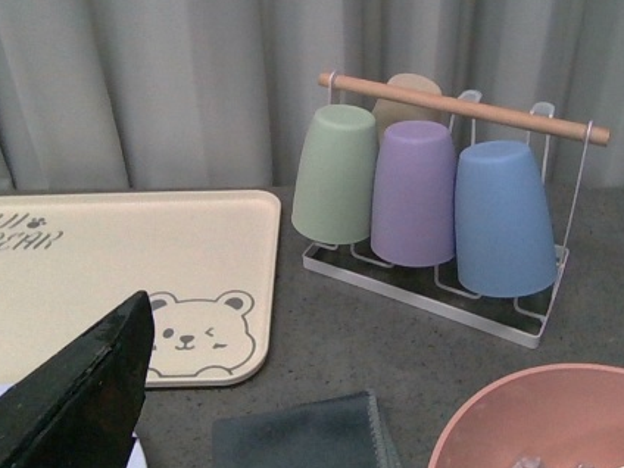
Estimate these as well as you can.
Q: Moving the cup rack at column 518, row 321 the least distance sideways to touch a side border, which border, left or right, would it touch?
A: right
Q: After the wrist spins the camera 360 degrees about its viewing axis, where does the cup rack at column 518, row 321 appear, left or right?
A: right
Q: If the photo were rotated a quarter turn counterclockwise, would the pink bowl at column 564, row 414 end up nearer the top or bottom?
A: top
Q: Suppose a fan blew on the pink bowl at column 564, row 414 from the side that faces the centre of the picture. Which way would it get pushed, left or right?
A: right
